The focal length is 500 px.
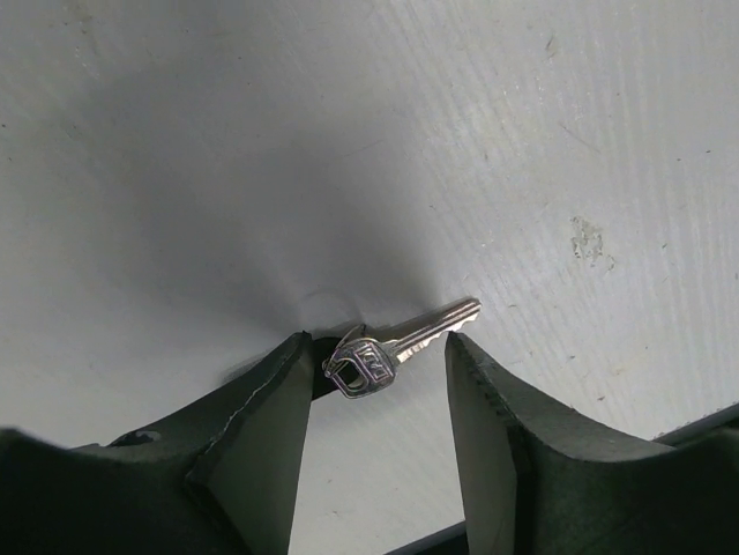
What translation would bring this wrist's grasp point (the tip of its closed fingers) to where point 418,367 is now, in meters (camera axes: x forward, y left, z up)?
(0.020, -0.013, -0.010)

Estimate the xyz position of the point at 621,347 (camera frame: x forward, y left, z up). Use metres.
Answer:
(0.177, -0.092, -0.025)

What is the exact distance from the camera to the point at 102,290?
0.459 ft

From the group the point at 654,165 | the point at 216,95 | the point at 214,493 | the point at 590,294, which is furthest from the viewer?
the point at 590,294

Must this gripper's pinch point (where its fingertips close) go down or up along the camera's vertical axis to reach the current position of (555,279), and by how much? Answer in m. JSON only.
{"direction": "up", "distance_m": 0.019}

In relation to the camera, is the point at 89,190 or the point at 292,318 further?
the point at 292,318

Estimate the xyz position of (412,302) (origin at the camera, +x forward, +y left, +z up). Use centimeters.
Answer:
(15.5, -1.3, -0.8)

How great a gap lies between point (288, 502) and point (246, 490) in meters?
0.039

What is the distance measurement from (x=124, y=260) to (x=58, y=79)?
4.6 centimetres

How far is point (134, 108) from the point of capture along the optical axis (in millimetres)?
116

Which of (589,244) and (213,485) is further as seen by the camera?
(589,244)

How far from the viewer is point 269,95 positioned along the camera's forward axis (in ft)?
0.386

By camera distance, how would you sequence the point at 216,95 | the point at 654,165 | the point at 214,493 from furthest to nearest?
the point at 654,165 → the point at 216,95 → the point at 214,493

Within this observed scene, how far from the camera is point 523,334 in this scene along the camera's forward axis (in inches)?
6.61

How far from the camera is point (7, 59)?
0.355ft

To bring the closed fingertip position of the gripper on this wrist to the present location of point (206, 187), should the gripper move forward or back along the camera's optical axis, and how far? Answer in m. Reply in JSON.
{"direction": "back", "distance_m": 0.021}

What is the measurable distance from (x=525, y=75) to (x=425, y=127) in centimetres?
2.7

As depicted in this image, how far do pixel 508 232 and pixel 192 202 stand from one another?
88mm

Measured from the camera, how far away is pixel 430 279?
0.495 ft

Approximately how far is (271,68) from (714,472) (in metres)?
0.111

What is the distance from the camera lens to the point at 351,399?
0.571 feet

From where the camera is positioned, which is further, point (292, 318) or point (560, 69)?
point (292, 318)

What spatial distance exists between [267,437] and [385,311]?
0.231 feet

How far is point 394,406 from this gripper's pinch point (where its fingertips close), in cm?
3.9

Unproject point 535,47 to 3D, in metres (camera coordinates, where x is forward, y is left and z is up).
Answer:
(0.118, -0.040, 0.055)

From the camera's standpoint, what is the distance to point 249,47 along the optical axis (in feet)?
0.367

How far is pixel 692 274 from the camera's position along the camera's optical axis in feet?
0.534
